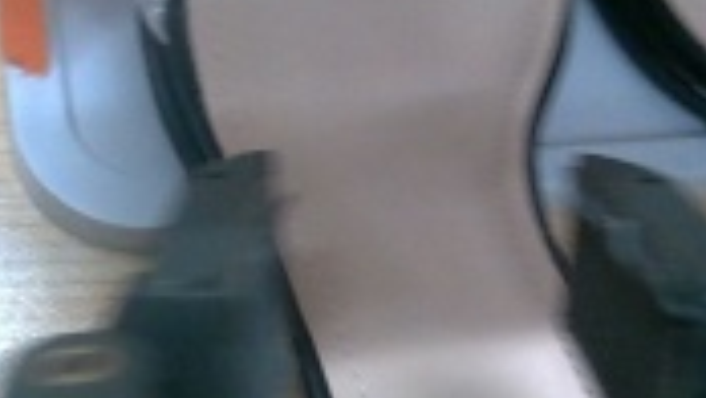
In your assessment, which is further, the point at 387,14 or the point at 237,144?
the point at 387,14

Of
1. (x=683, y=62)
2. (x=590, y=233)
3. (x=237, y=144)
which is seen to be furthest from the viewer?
(x=683, y=62)

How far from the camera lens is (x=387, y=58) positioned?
152 millimetres

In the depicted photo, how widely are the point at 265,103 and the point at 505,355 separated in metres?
0.054

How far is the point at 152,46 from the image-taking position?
0.148 metres

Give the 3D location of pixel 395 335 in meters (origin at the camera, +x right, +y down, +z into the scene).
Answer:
(0.006, 0.019, 0.123)

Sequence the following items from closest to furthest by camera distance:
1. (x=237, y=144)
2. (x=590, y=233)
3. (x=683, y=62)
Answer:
(x=590, y=233) < (x=237, y=144) < (x=683, y=62)

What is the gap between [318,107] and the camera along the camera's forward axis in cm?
14.1

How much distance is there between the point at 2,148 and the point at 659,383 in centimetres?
12.1

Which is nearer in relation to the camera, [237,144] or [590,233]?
[590,233]

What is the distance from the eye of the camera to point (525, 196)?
14.3 cm

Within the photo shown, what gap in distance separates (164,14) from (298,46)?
0.022m

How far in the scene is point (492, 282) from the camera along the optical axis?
0.421 ft

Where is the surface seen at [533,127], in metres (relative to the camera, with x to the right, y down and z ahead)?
(0.032, -0.012, 0.156)

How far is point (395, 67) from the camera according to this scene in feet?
0.499

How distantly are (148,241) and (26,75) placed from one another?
0.034 metres

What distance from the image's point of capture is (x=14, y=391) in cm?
7.0

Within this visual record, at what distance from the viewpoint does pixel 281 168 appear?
0.131 meters

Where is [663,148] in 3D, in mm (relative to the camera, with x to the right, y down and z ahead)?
(68, -11, 191)

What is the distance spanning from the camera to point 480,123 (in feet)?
0.489

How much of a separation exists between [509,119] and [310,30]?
0.122 ft

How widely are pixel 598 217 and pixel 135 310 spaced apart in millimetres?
48
